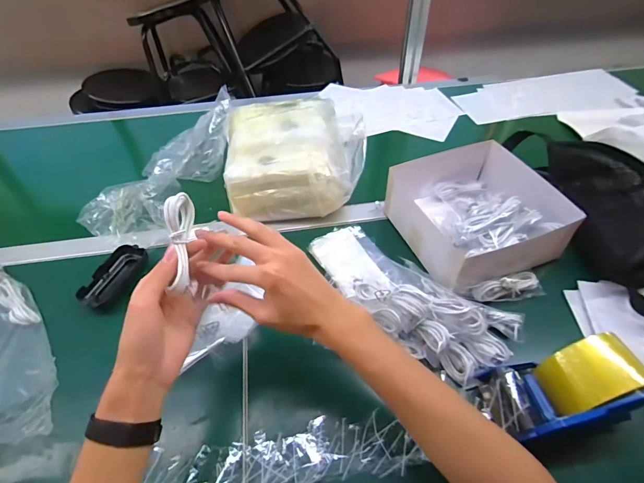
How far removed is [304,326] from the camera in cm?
35.7

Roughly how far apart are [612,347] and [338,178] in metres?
0.40

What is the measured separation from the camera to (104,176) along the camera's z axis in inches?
85.14

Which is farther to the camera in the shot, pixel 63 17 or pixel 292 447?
pixel 63 17

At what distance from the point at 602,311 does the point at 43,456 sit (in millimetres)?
719

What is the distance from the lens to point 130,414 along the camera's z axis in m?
0.32

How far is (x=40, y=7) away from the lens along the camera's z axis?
170.5 cm

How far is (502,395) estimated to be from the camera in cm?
39.7

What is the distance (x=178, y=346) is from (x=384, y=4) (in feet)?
6.00

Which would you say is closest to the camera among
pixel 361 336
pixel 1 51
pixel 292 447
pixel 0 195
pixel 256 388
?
pixel 361 336

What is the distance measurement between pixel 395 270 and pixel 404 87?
0.65 meters

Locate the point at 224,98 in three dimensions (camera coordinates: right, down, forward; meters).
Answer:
(-0.185, -0.271, 0.692)

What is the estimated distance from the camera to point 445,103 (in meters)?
0.89

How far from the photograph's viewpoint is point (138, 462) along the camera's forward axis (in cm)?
32.5

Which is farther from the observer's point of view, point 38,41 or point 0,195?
point 0,195

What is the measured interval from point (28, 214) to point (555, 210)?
2615 millimetres

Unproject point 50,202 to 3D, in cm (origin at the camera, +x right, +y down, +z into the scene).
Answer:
(-162.4, -23.6, 218.3)

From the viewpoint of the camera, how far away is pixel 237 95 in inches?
57.74

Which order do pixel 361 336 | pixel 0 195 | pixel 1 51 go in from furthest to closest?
pixel 0 195 > pixel 1 51 > pixel 361 336

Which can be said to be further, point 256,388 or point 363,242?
point 363,242

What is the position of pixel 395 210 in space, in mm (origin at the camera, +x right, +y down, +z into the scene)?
(120, -50, 599)

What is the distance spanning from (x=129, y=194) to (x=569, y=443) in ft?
2.25

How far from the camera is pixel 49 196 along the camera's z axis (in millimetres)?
2166
